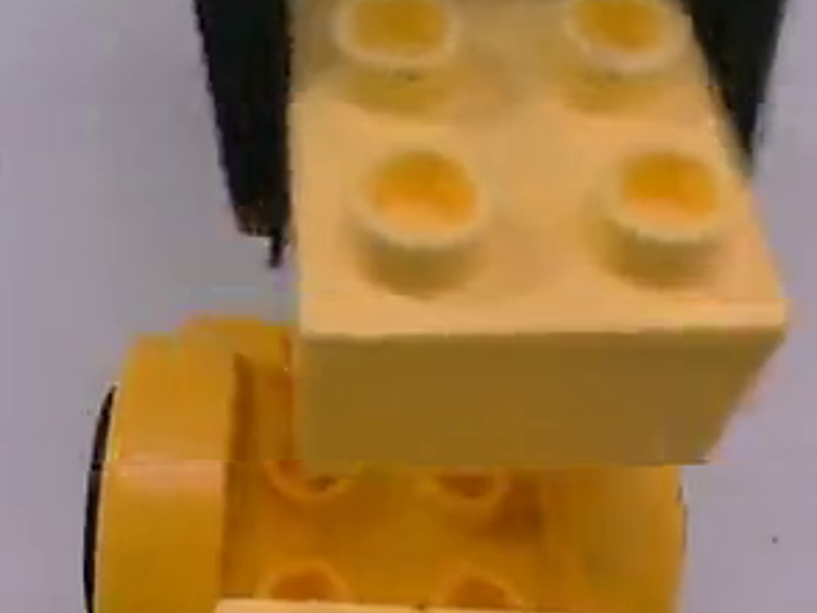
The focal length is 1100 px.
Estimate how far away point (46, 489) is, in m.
0.14
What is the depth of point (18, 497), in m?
0.13
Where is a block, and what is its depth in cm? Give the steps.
Location: (539, 285)
Edge pixels: (295, 227), (755, 217)
Size in pixels = sqrt((755 - 295)**2 + (227 - 217)**2) = 460 px
Physical size ~ 3.1 cm
Depth = focal length * physical size / size in pixels = 1100 * 3.1 / 460 = 7.4 cm
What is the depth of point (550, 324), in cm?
7.0
